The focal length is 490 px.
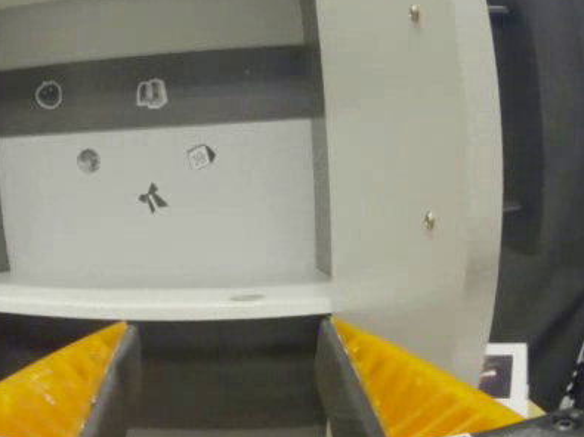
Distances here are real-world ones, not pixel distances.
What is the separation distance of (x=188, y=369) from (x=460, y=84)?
0.585 meters

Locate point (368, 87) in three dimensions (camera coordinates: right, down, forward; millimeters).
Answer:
(47, -86, 269)

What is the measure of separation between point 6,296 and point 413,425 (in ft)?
1.570

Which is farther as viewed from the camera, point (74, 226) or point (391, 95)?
point (74, 226)

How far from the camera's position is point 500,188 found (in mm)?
158

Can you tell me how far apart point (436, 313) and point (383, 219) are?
8.7 cm

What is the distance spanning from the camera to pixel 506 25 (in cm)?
90.4

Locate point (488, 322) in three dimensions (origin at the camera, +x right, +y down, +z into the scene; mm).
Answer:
(76, 48, 169)

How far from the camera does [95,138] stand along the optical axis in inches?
25.15

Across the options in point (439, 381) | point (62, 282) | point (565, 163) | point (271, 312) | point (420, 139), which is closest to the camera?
point (439, 381)

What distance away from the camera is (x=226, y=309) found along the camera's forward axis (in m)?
0.461

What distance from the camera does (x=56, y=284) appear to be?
578 millimetres

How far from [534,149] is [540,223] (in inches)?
7.53

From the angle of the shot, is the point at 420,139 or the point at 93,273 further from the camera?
the point at 93,273

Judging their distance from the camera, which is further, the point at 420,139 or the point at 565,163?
the point at 565,163

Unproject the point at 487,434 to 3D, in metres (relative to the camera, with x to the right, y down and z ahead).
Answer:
(0.041, 0.052, 0.083)

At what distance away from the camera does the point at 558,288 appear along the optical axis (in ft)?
3.421

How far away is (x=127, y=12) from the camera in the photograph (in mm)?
588

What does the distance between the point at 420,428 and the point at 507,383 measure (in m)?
0.638

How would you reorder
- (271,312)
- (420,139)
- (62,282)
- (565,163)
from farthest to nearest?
(565,163) > (62,282) > (271,312) > (420,139)

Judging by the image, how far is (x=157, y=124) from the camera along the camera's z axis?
2.103 feet

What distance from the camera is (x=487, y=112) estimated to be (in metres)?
0.153

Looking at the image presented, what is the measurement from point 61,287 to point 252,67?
42.6cm
